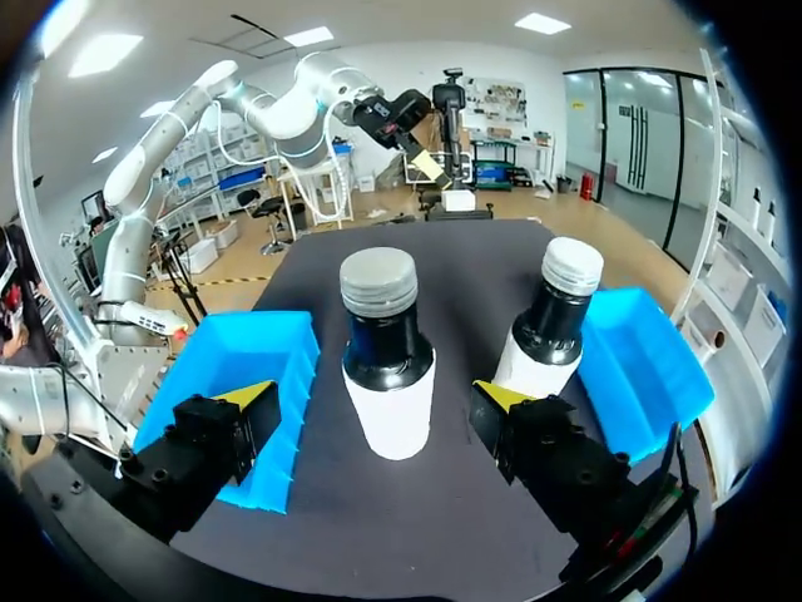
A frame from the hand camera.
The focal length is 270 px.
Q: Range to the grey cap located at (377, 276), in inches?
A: 4.9in
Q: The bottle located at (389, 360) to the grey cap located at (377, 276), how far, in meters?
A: 0.050m
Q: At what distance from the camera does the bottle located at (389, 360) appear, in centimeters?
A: 14.5cm
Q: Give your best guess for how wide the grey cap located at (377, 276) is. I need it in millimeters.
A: 37mm
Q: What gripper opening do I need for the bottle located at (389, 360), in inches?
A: 2.2in
